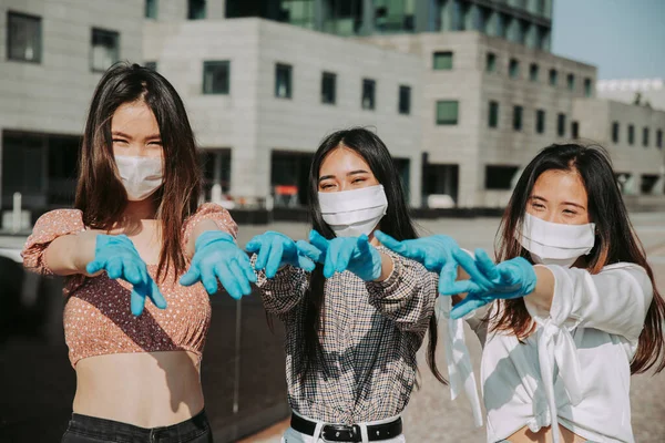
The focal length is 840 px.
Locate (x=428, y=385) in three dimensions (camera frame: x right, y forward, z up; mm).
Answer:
(874, 7703, -1501)

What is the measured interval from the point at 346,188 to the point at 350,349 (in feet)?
1.74

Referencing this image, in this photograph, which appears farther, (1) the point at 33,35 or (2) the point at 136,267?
(1) the point at 33,35

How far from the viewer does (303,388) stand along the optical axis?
2.76m

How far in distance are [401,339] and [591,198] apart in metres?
0.77

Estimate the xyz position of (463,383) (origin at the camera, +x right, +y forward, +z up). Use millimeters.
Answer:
(457, 2939, -565)

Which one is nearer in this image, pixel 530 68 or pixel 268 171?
pixel 268 171

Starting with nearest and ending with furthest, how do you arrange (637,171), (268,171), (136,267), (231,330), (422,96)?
(136,267)
(231,330)
(268,171)
(422,96)
(637,171)

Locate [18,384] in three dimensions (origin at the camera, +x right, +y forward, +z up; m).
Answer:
(-1.47, 3.96, -0.77)

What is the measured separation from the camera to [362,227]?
9.20 ft

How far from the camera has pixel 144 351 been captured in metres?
2.49

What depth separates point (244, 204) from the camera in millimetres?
35125

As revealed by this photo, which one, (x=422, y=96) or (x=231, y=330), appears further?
(x=422, y=96)

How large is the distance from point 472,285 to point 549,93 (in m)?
58.3

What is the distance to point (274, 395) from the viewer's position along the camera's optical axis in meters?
6.42

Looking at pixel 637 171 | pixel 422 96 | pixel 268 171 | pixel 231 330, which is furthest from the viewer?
pixel 637 171

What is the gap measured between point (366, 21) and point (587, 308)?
51.5 meters

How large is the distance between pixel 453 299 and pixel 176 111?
3.76ft

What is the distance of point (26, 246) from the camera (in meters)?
2.54

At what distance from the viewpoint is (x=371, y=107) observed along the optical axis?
42812 millimetres

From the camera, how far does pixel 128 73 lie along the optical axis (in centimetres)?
264

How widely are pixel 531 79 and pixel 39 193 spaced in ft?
118

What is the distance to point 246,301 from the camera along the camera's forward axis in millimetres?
5766
